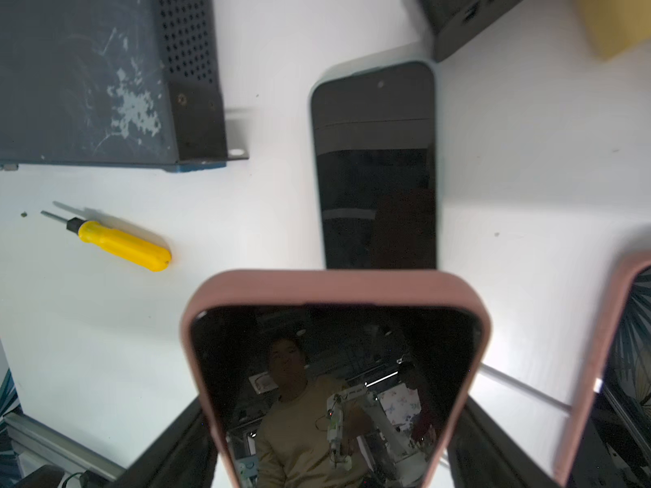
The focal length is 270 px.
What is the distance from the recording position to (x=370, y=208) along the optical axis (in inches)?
6.36

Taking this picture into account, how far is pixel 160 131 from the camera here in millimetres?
161

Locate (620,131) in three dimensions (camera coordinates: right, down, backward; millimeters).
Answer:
(136, -48, -122)

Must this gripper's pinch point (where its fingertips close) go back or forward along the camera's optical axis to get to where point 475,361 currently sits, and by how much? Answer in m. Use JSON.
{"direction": "back", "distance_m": 0.030}

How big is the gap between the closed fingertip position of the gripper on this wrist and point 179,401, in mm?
269

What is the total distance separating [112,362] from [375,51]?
391 millimetres

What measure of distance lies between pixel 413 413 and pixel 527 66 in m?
0.153

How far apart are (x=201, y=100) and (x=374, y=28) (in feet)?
0.365

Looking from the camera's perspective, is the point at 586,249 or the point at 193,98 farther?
the point at 193,98

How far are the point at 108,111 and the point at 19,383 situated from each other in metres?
0.495

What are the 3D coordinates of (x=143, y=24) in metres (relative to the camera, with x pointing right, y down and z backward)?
(-0.095, -0.108, -0.144)

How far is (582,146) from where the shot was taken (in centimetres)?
12.8

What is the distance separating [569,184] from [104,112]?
266 mm

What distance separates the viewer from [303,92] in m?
0.170

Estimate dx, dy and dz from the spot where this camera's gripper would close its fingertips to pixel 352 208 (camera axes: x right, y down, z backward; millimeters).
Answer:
(14, -70, -70)

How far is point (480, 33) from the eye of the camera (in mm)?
131

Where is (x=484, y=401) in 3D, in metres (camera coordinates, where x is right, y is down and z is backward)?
(0.102, 0.095, -0.175)

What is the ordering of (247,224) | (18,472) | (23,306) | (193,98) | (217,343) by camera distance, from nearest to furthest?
(217,343)
(193,98)
(247,224)
(23,306)
(18,472)

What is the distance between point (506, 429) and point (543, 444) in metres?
0.021

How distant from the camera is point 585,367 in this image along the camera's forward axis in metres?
0.145

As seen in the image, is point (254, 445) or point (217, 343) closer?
point (217, 343)

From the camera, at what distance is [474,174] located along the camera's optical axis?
14.7cm

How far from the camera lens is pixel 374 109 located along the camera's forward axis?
0.147m

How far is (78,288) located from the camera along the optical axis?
12.16 inches

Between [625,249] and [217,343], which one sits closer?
[217,343]

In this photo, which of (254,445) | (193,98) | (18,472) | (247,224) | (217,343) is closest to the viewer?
(217,343)

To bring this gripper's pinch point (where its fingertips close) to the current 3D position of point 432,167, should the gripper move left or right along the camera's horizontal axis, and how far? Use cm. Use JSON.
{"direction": "right", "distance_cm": 5.4}
